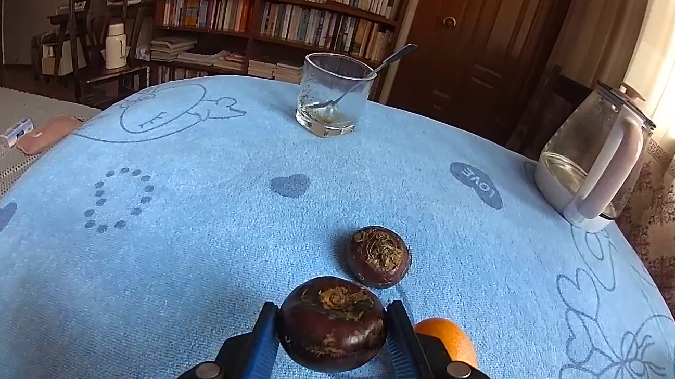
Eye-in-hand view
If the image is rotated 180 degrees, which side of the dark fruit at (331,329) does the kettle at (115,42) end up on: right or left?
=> right
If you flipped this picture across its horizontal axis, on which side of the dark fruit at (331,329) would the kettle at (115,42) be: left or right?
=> left
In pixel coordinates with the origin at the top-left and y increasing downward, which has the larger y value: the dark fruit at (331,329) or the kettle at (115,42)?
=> the dark fruit
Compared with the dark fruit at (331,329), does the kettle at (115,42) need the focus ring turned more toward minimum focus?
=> no
